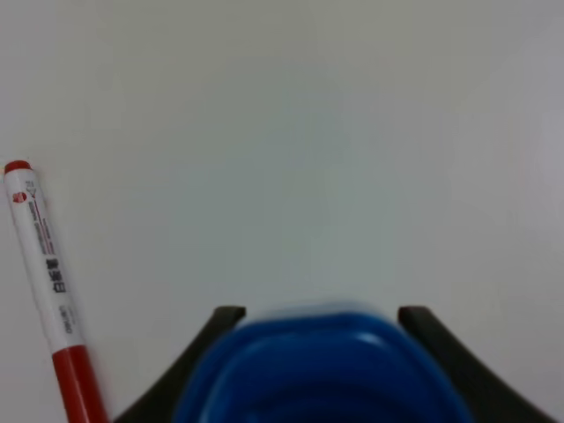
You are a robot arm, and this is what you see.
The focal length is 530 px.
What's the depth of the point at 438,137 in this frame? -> 8.6 inches or so.
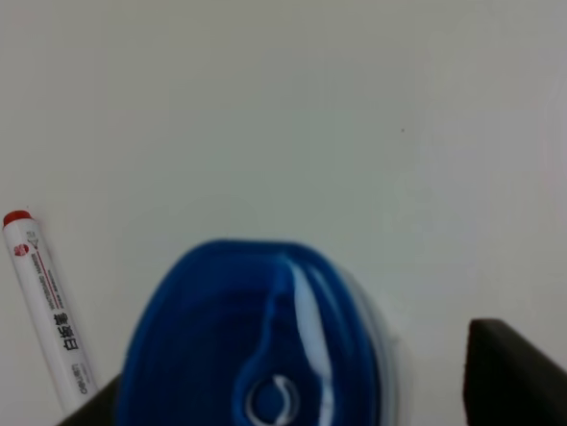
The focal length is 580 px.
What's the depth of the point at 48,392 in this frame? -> 9.0 inches or so.
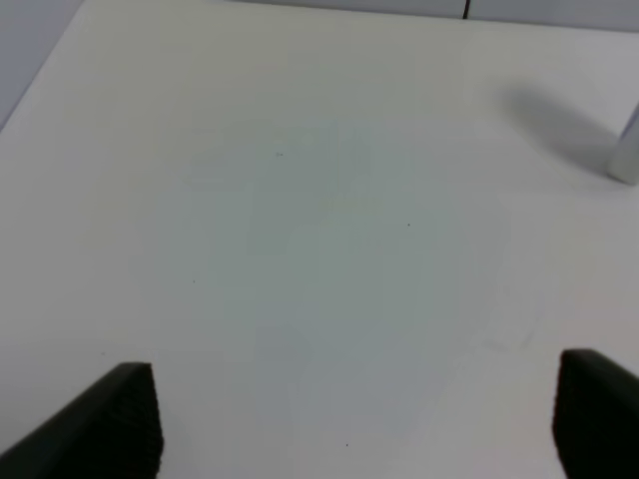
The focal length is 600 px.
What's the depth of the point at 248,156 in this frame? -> 18.4 inches or so.
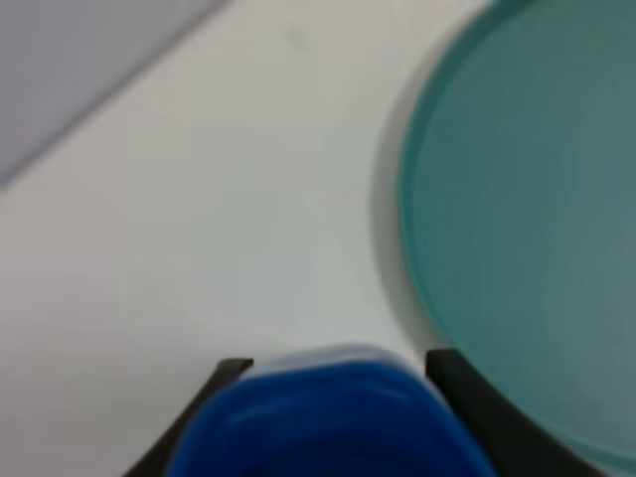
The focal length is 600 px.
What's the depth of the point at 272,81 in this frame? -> 10.2 inches or so.
